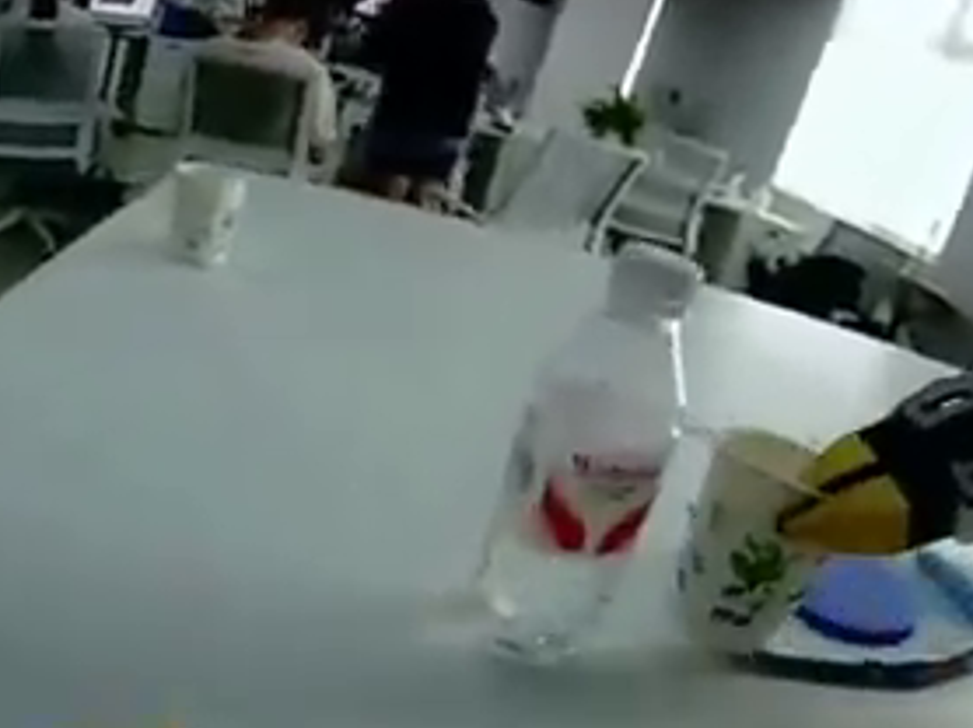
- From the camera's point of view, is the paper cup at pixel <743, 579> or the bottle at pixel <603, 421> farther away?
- the paper cup
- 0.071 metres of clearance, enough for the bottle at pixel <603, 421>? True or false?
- true
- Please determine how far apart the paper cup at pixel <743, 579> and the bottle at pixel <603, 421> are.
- approx. 10.1 centimetres
